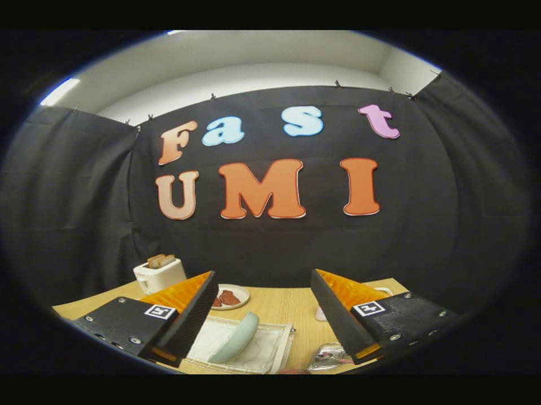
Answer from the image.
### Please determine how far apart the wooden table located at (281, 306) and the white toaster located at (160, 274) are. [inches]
About 17.7 in

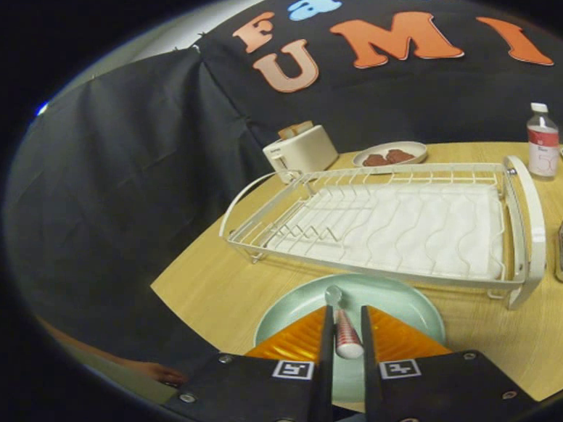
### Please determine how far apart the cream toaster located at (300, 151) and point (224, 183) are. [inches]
About 28.3 in

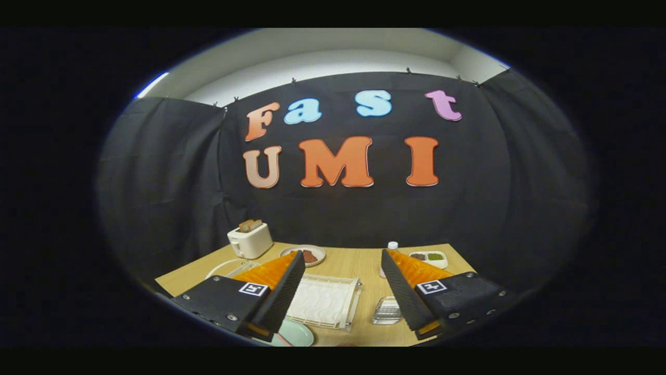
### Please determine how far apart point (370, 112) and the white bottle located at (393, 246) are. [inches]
About 28.3 in

